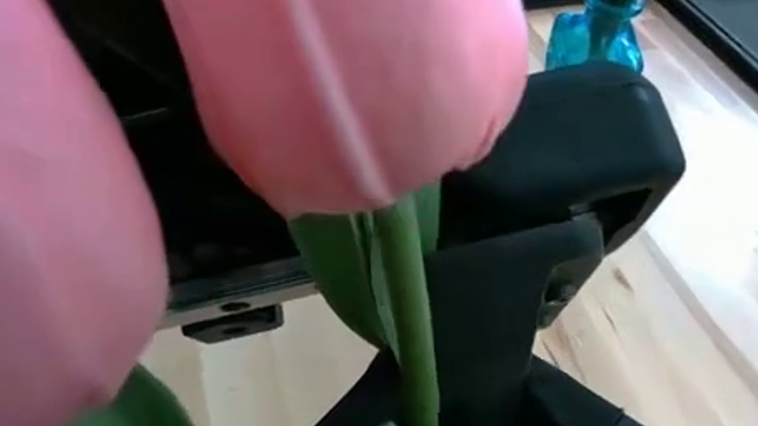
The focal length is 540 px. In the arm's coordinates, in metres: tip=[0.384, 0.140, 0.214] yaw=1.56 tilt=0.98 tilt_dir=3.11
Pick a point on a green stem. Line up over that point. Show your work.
Green stem: at (404, 293)
Spot straight below the gripper: (469, 371)
Offset right in the picture ≈ -0.013 m
Offset up in the picture ≈ -0.006 m, after correcting for the viewing angle (in raw pixels, the point is above the landing spot)
Picture right, in the arm's axes = (cos(yaw), sin(yaw)) = (cos(1.56), sin(1.56)) = (0.011, 1.000)
Picture up, in the arm's axes = (-sin(yaw), cos(yaw)) = (-1.000, 0.011)
Move = offset right × picture right + offset up × picture up = -0.013 × (0.011, 1.000) + (-0.006) × (-1.000, 0.011) = (0.006, -0.013) m
New position = tip + move = (0.384, 0.140) + (0.006, -0.013) = (0.390, 0.127) m
Distance to move = √(0.006² + (-0.013)²) = 0.014 m
Lined up before moving (within 0.02 m)? 0.014 < 0.02, so yes
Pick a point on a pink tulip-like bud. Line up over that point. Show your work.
Pink tulip-like bud: at (359, 77)
Spot straight below the gripper: (469, 371)
Offset right in the picture ≈ -0.018 m
Offset up in the picture ≈ -0.004 m
Picture right, in the arm's axes = (cos(yaw), sin(yaw)) = (cos(1.56), sin(1.56)) = (0.011, 1.000)
Picture up, in the arm's axes = (-sin(yaw), cos(yaw)) = (-1.000, 0.011)
Move = offset right × picture right + offset up × picture up = -0.018 × (0.011, 1.000) + (-0.004) × (-1.000, 0.011) = (0.004, -0.018) m
New position = tip + move = (0.384, 0.140) + (0.004, -0.018) = (0.388, 0.122) m
Distance to move = √(0.004² + (-0.018)²) = 0.018 m
Lined up before moving (within 0.02 m)? 0.018 < 0.02, so yes
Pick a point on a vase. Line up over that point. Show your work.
Vase: at (593, 34)
Spot straight below the gripper: (469, 371)
Offset right in the picture ≈ 0.132 m
Offset up in the picture ≈ 0.354 m
Picture right, in the arm's axes = (cos(yaw), sin(yaw)) = (cos(1.56), sin(1.56)) = (0.011, 1.000)
Picture up, in the arm's axes = (-sin(yaw), cos(yaw)) = (-1.000, 0.011)
Move = offset right × picture right + offset up × picture up = 0.132 × (0.011, 1.000) + 0.354 × (-1.000, 0.011) = (-0.353, 0.136) m
New position = tip + move = (0.384, 0.140) + (-0.353, 0.136) = (0.031, 0.276) m
Distance to move = √((-0.353)² + 0.136²) = 0.378 m
Lined up before moving (within 0.02 m)? 0.378 ≥ 0.02, so no
